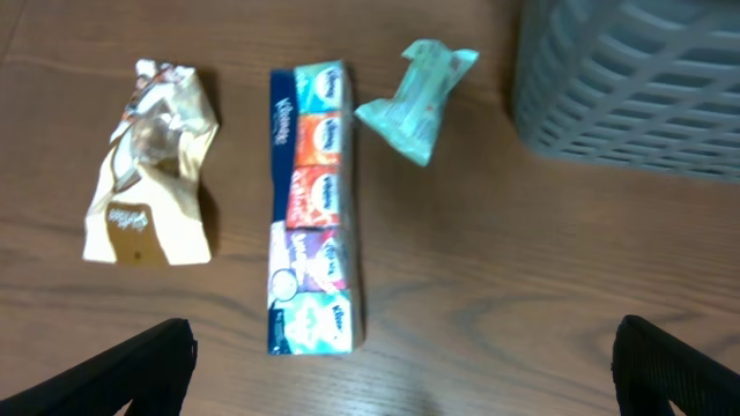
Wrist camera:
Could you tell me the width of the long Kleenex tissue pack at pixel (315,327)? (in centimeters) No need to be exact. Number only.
7
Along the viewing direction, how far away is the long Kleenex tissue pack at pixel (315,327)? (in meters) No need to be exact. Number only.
0.31
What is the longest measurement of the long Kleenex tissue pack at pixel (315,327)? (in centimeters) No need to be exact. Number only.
26
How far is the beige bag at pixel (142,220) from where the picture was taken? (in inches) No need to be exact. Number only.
14
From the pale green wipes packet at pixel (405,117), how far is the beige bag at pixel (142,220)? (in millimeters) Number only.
271
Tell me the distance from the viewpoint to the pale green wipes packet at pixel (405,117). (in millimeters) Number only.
362
